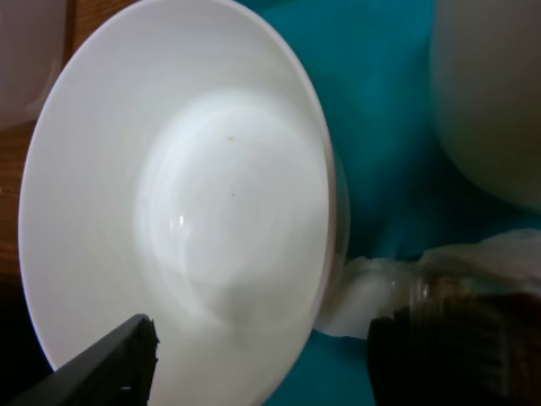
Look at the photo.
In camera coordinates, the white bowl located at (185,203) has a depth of 15.0 centimeters.
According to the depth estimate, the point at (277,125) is 13.1 centimeters from the camera.
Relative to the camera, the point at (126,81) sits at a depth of 12.8 centimeters.
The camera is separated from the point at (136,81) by 12.9 centimeters.
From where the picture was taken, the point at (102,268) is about 13.6 centimeters away.
